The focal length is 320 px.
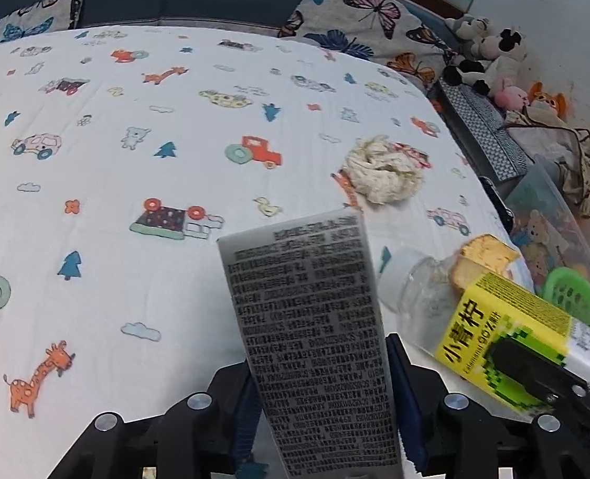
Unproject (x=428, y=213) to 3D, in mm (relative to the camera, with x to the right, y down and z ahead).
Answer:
(120, -25, 275)

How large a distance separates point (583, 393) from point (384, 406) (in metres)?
0.094

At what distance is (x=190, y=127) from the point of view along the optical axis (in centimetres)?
24.6

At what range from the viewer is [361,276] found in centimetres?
8.6

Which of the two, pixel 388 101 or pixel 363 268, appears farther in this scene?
pixel 388 101

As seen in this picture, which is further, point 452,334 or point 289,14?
point 289,14

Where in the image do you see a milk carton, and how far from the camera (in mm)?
(321, 350), 88 mm

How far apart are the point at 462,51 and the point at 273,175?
131.1 cm

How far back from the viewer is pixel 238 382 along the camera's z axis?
8.8 centimetres

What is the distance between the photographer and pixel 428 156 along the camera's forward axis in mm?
335

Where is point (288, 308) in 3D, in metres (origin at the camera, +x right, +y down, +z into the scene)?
(-0.002, 0.019, 0.088)

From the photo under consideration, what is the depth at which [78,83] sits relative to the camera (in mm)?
241

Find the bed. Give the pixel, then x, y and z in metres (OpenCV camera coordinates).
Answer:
(90, 219), at (-0.131, -0.015, 0.176)

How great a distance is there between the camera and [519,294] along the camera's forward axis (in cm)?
13.8

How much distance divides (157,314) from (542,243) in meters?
0.884

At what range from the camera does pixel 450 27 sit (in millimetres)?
1012

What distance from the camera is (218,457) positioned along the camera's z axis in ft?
0.204

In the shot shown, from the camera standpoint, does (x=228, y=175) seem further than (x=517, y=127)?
No

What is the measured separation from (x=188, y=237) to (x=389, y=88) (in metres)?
0.367
